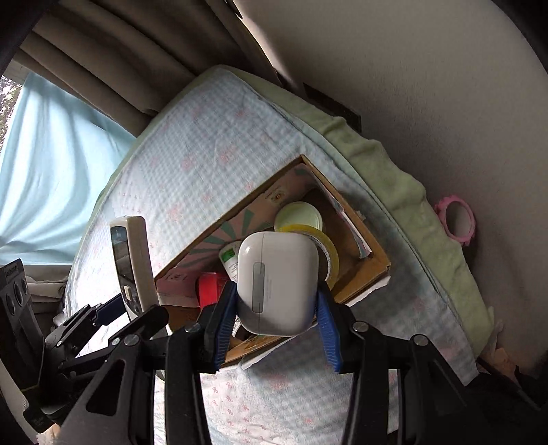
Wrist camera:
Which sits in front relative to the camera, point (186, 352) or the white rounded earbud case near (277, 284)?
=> point (186, 352)
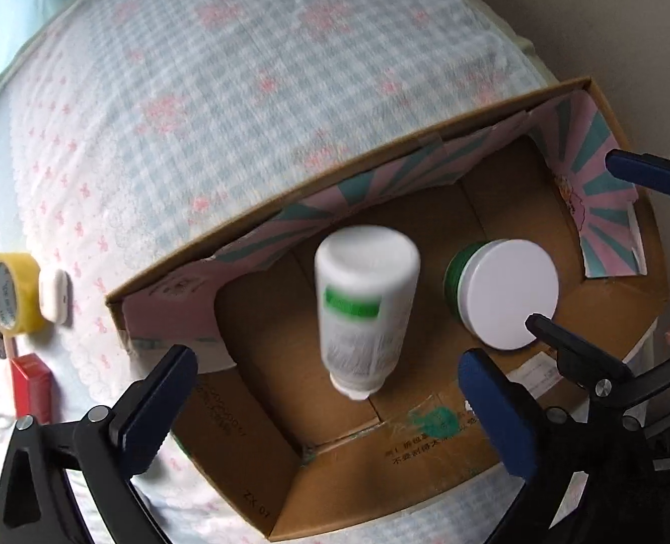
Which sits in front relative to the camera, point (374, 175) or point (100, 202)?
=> point (374, 175)
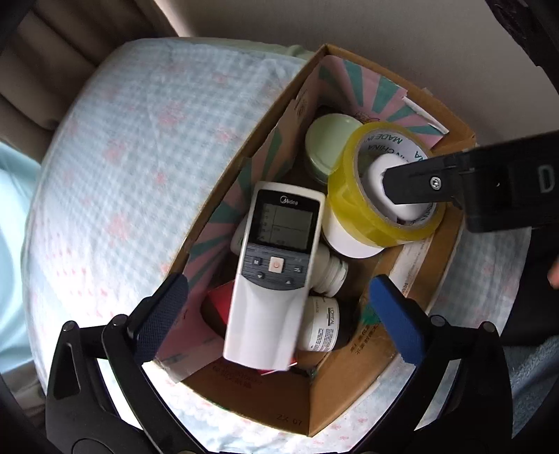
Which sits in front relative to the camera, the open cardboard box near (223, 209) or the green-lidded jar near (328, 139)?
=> open cardboard box
